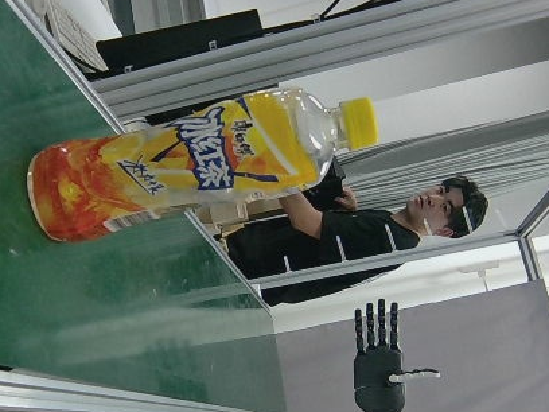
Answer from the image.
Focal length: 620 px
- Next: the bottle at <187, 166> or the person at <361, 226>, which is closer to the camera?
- the bottle
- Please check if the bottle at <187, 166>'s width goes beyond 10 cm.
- nope
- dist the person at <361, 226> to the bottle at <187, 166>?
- 1788 mm
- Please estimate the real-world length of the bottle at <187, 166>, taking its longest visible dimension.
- 194 mm
